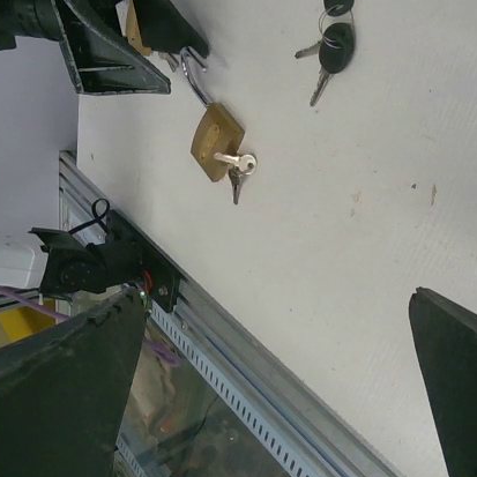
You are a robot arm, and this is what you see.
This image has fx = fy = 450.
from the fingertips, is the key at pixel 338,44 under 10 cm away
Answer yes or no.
No.
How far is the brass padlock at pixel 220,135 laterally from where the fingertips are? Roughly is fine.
Left: 6 cm.
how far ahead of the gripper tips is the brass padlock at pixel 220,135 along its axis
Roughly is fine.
29 cm.
